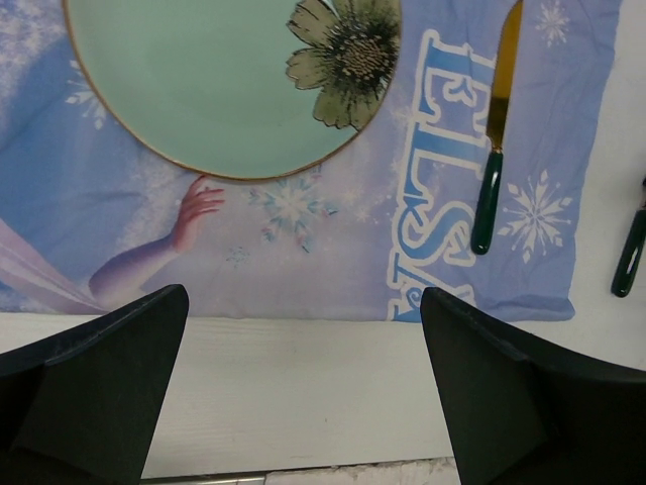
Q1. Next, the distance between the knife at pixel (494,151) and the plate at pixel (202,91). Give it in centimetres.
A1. 22.0 cm

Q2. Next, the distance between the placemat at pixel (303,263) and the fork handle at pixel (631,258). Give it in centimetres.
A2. 31.5 cm

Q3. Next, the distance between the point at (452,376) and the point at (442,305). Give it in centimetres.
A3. 2.2 cm

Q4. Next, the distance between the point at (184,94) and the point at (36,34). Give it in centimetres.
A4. 8.3 cm

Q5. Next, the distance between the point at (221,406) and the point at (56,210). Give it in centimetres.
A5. 17.3 cm

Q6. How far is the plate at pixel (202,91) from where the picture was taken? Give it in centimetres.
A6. 24.7 cm

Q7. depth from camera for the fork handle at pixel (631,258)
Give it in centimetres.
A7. 36.6 cm

